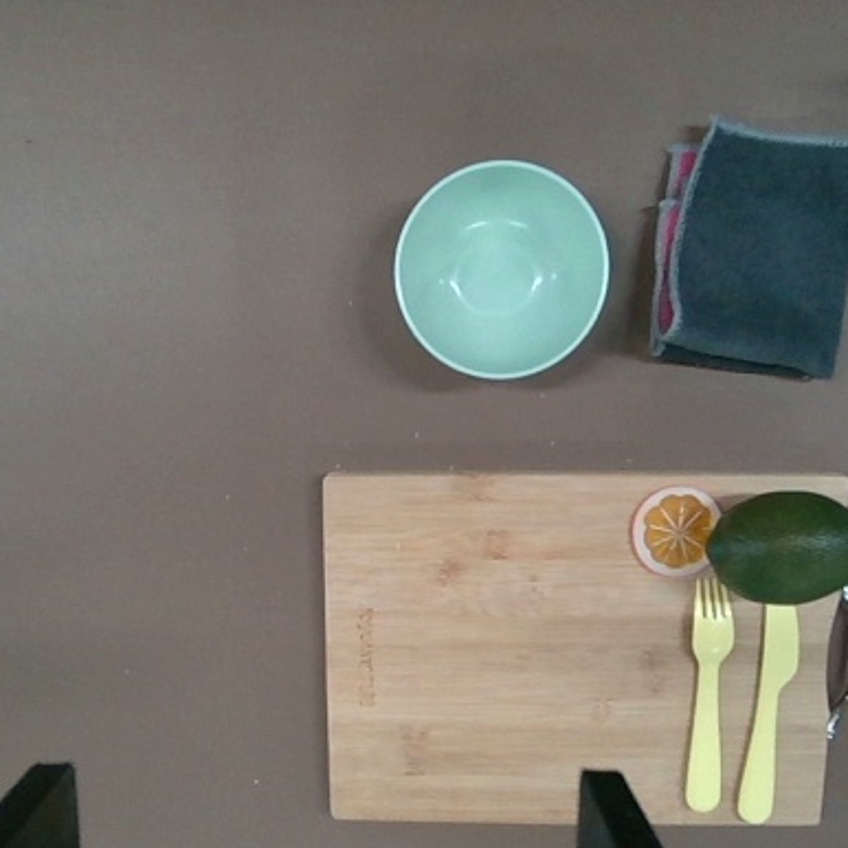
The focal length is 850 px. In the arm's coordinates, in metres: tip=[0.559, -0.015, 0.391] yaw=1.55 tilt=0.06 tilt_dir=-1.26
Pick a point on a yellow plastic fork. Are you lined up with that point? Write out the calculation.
Yellow plastic fork: pixel (710, 642)
Where the gripper would land: (404, 492)
Gap right in the picture ≈ 0.193 m
Gap up in the picture ≈ -0.096 m
Picture right, in the arm's axes = (cos(yaw), sin(yaw)) = (cos(1.55), sin(1.55)) = (0.021, 1.000)
Picture up, in the arm's axes = (-sin(yaw), cos(yaw)) = (-1.000, 0.021)
Move = gap right × picture right + gap up × picture up = 0.193 × (0.021, 1.000) + (-0.096) × (-1.000, 0.021) = (0.100, 0.191) m
New position = tip + move = (0.559, -0.015) + (0.100, 0.191) = (0.659, 0.176) m
Distance to move = √(0.100² + 0.191²) = 0.216 m
Lined up (within 0.02 m)? 0.216 ≥ 0.02, so no
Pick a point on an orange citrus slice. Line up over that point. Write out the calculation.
Orange citrus slice: pixel (673, 526)
Where the gripper would land: (404, 492)
Gap right in the picture ≈ 0.167 m
Gap up in the picture ≈ -0.021 m
Picture right, in the arm's axes = (cos(yaw), sin(yaw)) = (cos(1.55), sin(1.55)) = (0.021, 1.000)
Picture up, in the arm's axes = (-sin(yaw), cos(yaw)) = (-1.000, 0.021)
Move = gap right × picture right + gap up × picture up = 0.167 × (0.021, 1.000) + (-0.021) × (-1.000, 0.021) = (0.025, 0.167) m
New position = tip + move = (0.559, -0.015) + (0.025, 0.167) = (0.584, 0.152) m
Distance to move = √(0.025² + 0.167²) = 0.169 m
Lined up to begin with (within 0.02 m)? 0.169 ≥ 0.02, so no
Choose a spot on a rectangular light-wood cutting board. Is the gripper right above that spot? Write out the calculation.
Rectangular light-wood cutting board: pixel (510, 657)
Where the gripper would land: (404, 492)
Gap right in the picture ≈ 0.067 m
Gap up in the picture ≈ -0.110 m
Picture right, in the arm's axes = (cos(yaw), sin(yaw)) = (cos(1.55), sin(1.55)) = (0.021, 1.000)
Picture up, in the arm's axes = (-sin(yaw), cos(yaw)) = (-1.000, 0.021)
Move = gap right × picture right + gap up × picture up = 0.067 × (0.021, 1.000) + (-0.110) × (-1.000, 0.021) = (0.111, 0.065) m
New position = tip + move = (0.559, -0.015) + (0.111, 0.065) = (0.670, 0.050) m
Distance to move = √(0.111² + 0.065²) = 0.129 m
Lined up (within 0.02 m)? 0.129 ≥ 0.02, so no
